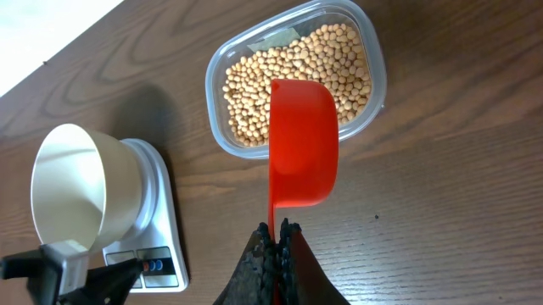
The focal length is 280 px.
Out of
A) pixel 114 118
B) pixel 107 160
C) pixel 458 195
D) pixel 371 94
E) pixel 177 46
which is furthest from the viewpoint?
pixel 114 118

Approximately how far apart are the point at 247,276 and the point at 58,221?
422mm

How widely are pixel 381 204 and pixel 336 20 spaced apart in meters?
0.172

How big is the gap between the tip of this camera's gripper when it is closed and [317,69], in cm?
18.9

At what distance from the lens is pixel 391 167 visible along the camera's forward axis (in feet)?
0.852

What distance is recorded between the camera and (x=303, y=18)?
23.5 centimetres

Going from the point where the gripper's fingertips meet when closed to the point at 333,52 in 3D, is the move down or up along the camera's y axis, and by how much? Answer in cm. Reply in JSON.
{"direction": "up", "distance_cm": 12.0}

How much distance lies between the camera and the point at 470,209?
0.755 ft

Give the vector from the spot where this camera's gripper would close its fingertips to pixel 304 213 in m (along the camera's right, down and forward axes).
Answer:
(0.038, 0.032, 0.203)

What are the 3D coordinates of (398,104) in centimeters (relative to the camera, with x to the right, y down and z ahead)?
(12.2, -4.4, 25.9)

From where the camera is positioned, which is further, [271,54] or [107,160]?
[107,160]

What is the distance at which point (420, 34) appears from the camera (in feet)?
0.827

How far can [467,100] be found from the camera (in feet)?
0.768

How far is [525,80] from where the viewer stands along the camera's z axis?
0.217 metres

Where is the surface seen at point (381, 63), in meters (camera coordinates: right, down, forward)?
(0.084, -0.065, 0.205)

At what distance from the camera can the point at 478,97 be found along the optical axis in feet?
0.755

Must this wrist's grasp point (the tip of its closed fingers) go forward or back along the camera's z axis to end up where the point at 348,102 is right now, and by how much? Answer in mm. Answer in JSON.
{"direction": "forward", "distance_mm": 136}

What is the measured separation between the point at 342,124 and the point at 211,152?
196 millimetres

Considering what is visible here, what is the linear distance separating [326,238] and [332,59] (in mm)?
177

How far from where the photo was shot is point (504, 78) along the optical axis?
0.732ft

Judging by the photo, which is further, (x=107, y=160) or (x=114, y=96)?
(x=114, y=96)

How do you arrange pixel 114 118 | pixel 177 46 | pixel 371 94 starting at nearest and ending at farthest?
1. pixel 371 94
2. pixel 177 46
3. pixel 114 118

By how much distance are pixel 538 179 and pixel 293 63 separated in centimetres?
21.7

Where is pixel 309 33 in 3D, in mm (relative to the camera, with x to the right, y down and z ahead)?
(37, -107, 249)

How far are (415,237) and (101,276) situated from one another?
353 mm

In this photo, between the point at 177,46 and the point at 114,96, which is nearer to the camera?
the point at 177,46

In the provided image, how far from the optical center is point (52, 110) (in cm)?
55.2
